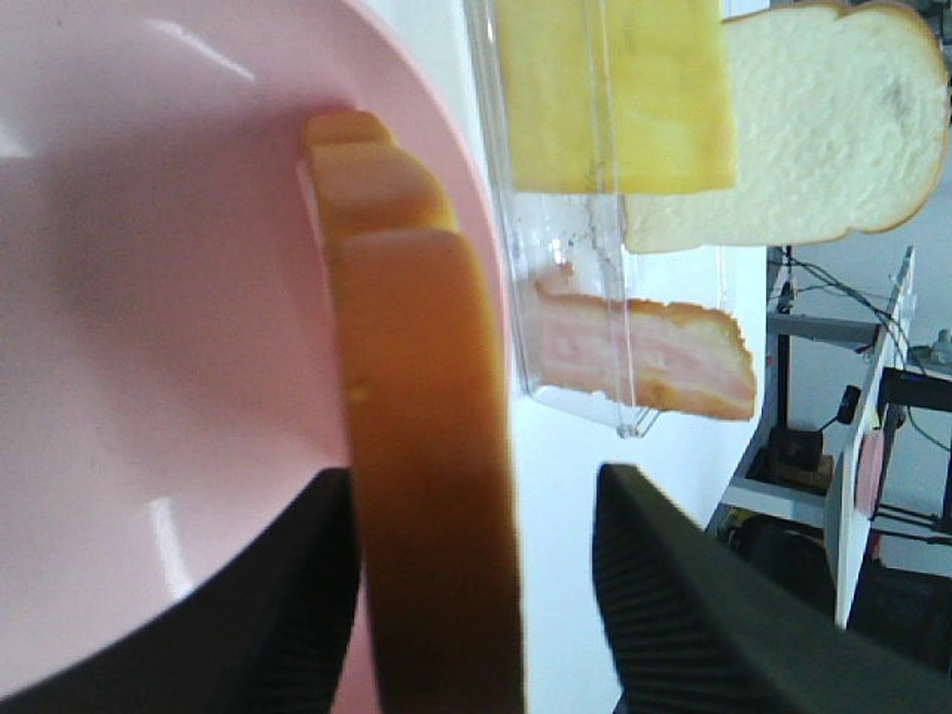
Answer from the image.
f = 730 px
left or right: gripper position relative to the bacon in the image? Left.
Toward the plate @ x=170, y=412: does the bacon go closer to the camera or farther from the camera? Closer.
Measured against the plate @ x=170, y=412, does the bacon sit left or right in the frame? Right.
